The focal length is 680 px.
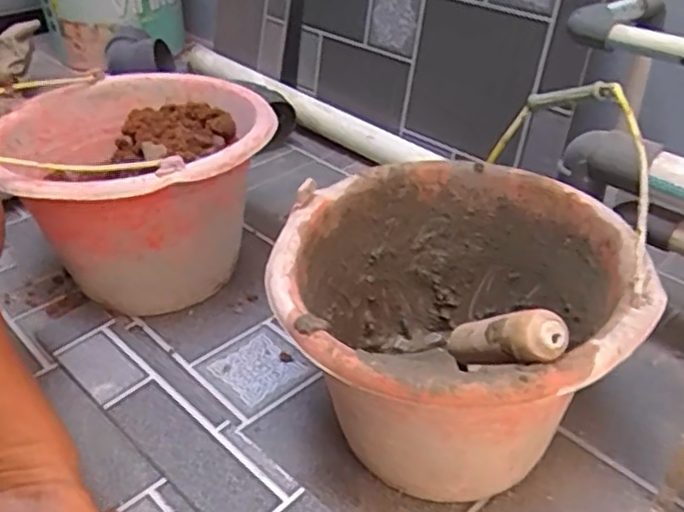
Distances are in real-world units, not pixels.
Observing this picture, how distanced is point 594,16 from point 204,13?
36.35 inches

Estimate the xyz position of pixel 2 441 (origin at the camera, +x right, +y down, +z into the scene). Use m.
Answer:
(-0.203, 0.111, 0.407)

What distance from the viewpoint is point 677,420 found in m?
0.60

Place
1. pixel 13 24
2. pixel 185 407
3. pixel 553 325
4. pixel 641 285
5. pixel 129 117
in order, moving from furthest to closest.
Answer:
pixel 13 24 > pixel 129 117 > pixel 185 407 > pixel 641 285 > pixel 553 325

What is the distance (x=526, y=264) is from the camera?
0.63m

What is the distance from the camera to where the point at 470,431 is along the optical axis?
1.520ft

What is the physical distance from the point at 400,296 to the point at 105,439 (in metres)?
0.30

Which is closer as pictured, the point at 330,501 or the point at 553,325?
the point at 553,325

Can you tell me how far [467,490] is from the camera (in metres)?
0.53

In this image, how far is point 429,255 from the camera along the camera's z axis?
65.1 cm

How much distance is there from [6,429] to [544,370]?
1.070 feet

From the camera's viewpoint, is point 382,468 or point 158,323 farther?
point 158,323

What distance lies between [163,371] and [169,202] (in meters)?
0.17

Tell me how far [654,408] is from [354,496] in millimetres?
291

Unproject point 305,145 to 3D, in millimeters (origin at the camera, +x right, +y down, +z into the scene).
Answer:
(-58, -179, 1094)

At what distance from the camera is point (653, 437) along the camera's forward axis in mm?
596

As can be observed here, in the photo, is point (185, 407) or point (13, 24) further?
point (13, 24)

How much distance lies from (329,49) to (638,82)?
0.56 m

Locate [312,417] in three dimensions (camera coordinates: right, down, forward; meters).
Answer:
(-0.027, 0.150, 0.625)

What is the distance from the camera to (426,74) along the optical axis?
3.531ft

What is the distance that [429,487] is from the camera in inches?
20.71

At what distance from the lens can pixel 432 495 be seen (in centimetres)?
53.6

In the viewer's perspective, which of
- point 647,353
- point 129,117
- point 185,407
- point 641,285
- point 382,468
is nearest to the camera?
point 641,285
